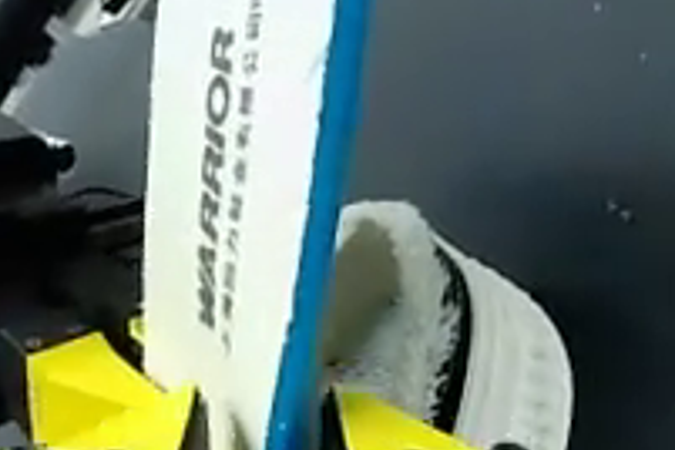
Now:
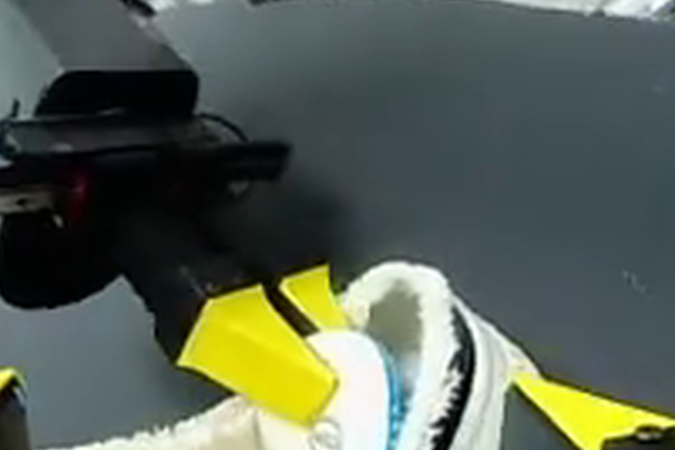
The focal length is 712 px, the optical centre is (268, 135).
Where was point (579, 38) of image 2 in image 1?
out of view
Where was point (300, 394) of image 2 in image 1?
moved
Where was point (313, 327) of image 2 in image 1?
moved
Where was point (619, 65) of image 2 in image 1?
out of view
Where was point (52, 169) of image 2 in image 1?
moved
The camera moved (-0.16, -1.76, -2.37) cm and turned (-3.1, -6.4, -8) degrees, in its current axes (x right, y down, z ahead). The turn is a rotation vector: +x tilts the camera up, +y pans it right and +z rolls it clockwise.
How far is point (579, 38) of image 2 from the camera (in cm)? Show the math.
Match in image 1: out of view, so can't triangulate
Depth by eye ≈ 26.0 cm
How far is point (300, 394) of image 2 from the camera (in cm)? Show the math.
Match in image 1: it moved, so can't triangulate
Depth by eye ≈ 17.1 cm
